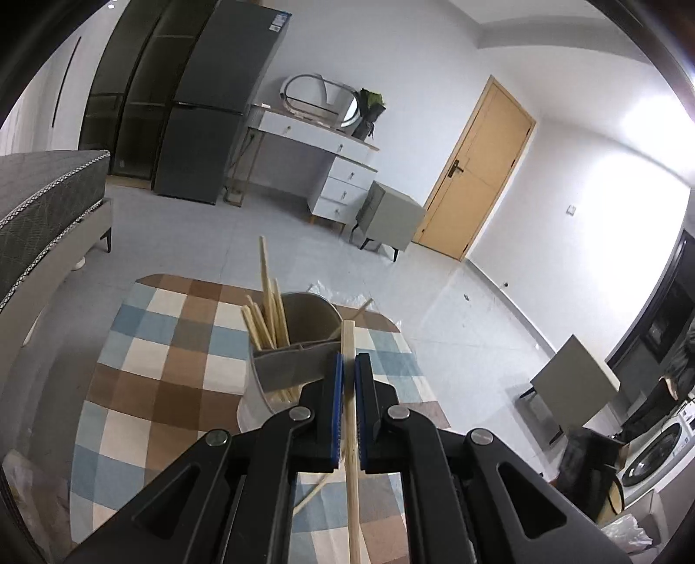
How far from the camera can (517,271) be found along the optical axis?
97.60 inches

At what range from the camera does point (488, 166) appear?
2.41m

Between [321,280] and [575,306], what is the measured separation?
7.578 ft

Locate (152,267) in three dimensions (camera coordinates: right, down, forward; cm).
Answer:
(-78.6, -11.8, 87.9)

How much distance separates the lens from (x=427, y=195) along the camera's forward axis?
2.48m

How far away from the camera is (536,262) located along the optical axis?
2.27 metres

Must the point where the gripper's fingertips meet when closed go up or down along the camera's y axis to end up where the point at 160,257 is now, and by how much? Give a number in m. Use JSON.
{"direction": "up", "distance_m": 0.199}

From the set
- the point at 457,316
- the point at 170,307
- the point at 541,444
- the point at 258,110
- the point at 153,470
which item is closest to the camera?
the point at 153,470

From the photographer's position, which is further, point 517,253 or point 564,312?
point 517,253

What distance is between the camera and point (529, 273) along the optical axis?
233.4 cm

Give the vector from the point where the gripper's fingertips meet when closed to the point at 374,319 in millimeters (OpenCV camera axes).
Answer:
(64, 17, 472)

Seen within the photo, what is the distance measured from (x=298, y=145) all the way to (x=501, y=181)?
2.32 meters

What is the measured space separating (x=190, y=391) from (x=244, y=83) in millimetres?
1626

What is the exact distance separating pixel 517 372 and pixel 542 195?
6.716ft

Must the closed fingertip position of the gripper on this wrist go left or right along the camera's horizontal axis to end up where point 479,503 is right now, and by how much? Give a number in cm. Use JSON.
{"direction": "right", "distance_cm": 3.3}

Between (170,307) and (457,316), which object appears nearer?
(170,307)

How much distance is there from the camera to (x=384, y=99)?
1.77m

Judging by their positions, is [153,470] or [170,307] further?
[170,307]

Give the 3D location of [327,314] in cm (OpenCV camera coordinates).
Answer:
(-1.8, 1.7, 25.2)

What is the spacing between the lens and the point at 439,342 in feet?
4.39

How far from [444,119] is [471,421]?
244.4cm

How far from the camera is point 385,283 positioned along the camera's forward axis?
1.67m

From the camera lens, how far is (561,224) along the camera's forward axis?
2.00 metres

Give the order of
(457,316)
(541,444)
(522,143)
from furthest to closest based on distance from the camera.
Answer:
1. (522,143)
2. (457,316)
3. (541,444)

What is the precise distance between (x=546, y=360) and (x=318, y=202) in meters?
2.35

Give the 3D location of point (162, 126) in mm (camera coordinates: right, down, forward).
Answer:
(-1162, -1071, 1139)

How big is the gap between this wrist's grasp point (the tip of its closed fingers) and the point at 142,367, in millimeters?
306
